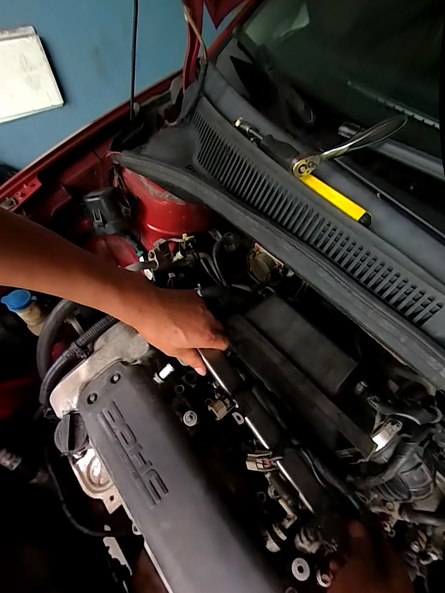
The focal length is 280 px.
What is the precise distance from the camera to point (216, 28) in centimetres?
56.9

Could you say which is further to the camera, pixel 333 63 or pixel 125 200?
pixel 333 63

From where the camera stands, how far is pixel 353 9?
2.169 ft

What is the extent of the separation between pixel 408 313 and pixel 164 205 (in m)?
0.461

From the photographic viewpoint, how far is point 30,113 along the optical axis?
121.7 cm

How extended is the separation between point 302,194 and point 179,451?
385mm

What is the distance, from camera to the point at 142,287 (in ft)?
1.092

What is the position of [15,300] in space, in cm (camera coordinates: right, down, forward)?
(-35.3, 0.8, 48.2)

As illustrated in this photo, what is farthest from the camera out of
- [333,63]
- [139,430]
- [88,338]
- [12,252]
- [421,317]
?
[333,63]

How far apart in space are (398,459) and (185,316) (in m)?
0.305

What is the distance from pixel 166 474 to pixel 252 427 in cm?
12.7

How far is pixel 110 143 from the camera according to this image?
582 mm

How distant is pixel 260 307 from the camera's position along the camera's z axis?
0.414m

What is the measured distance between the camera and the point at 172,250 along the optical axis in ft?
2.126

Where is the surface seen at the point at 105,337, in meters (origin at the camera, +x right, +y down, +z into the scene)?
(-0.200, 0.069, 0.482)

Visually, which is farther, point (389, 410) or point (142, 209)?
point (142, 209)

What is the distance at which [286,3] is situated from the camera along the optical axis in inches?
22.34

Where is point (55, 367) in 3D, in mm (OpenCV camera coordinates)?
(-280, 119, 474)

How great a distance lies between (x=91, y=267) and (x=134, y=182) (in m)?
0.355

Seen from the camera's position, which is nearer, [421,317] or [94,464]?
[421,317]

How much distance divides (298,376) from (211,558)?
232mm

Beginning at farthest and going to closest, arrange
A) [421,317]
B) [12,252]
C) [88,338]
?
[88,338] → [421,317] → [12,252]

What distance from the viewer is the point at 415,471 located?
34.1 cm
